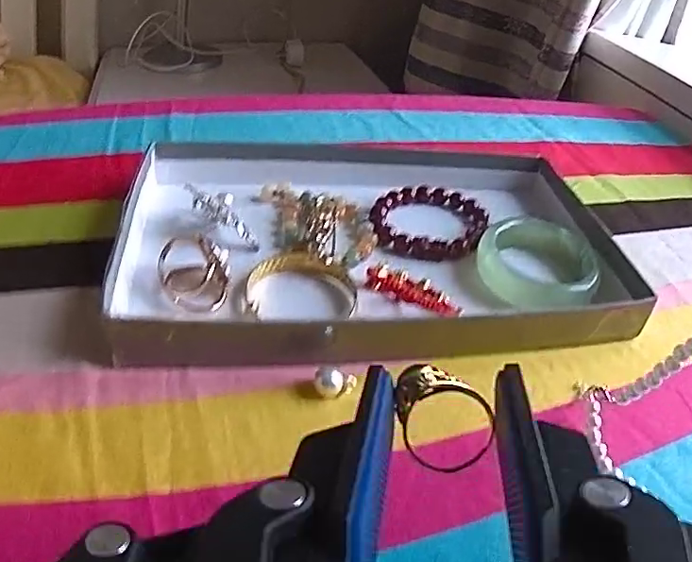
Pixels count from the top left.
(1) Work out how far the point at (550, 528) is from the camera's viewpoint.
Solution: 7.5 centimeters
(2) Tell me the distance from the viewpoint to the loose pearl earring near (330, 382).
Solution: 26.3 centimeters
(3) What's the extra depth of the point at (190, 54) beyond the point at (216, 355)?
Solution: 72.1 centimeters
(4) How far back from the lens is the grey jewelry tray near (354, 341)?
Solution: 27.3 centimeters
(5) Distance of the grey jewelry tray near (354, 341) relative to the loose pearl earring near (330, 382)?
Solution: 2.3 centimeters
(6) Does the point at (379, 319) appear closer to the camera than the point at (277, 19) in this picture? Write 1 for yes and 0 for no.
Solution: 1
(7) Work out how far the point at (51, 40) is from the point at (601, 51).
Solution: 98.1 centimeters
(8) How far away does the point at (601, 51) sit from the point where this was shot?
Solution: 73.5 centimeters
